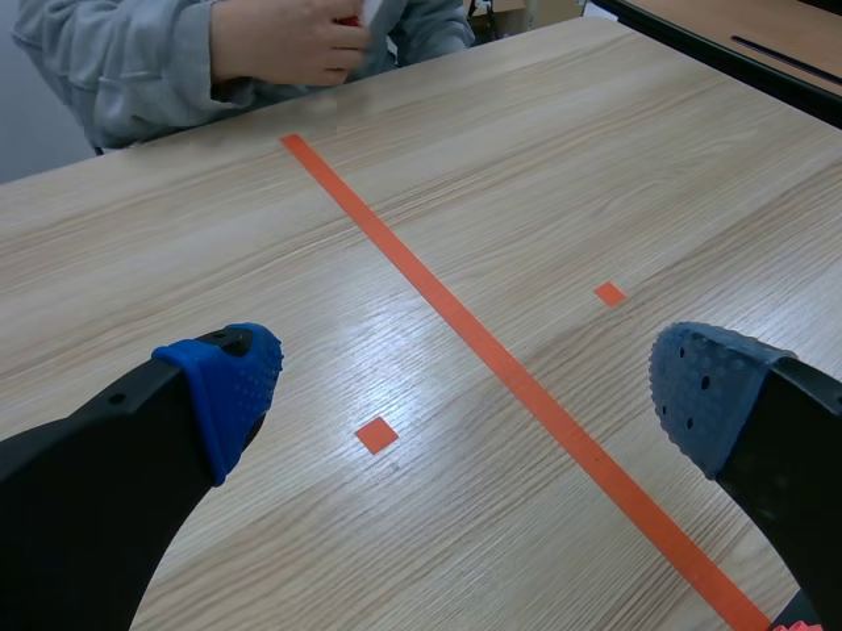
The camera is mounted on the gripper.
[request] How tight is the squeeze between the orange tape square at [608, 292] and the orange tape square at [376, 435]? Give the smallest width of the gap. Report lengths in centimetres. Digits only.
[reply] 19.2
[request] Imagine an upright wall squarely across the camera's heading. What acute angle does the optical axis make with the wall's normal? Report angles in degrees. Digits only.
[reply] 53
